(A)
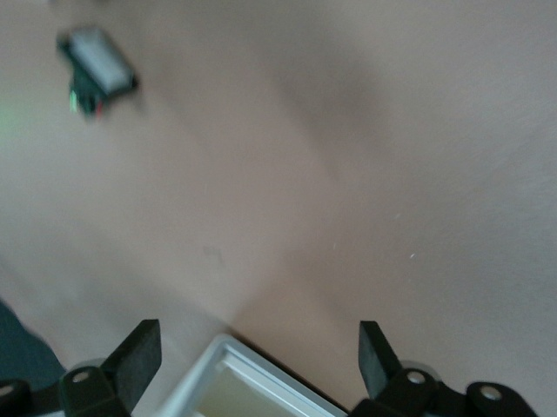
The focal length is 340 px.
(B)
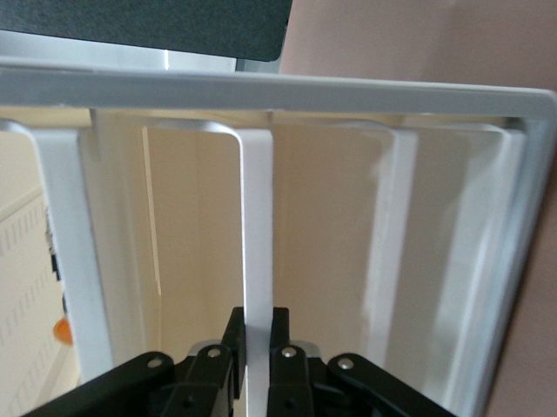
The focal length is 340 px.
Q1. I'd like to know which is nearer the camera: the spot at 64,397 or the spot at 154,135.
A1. spot at 64,397

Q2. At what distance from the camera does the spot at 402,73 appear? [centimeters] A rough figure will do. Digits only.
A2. 29

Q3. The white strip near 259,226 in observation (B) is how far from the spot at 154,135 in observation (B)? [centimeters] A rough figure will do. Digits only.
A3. 25

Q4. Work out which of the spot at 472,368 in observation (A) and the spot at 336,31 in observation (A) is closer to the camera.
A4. spot at 336,31 in observation (A)

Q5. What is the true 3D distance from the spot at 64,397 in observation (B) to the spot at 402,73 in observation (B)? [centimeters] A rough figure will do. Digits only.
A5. 31

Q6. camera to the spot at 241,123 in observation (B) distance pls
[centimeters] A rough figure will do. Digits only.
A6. 13

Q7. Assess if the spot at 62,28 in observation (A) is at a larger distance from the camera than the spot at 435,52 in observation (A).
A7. yes

